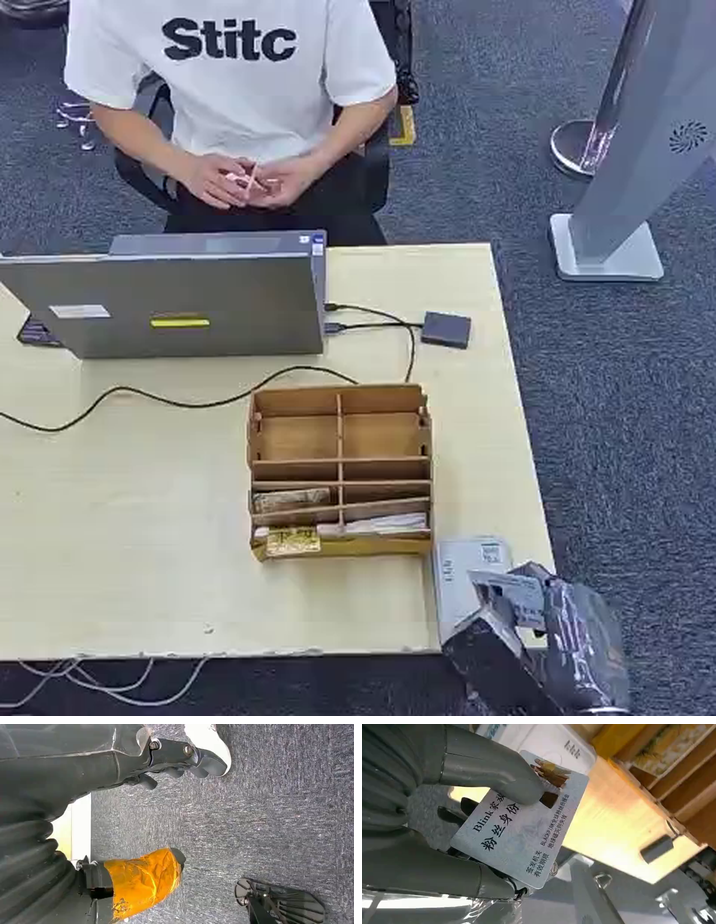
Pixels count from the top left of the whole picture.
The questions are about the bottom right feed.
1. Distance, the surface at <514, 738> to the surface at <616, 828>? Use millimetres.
263 mm
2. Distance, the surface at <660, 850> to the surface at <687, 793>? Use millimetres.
280 mm
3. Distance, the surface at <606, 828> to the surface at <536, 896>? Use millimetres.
1788 mm
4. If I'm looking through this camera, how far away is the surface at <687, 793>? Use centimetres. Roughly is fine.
20 cm
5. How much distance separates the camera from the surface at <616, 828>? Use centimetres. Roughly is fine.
36 cm
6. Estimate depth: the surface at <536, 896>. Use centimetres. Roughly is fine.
197 cm
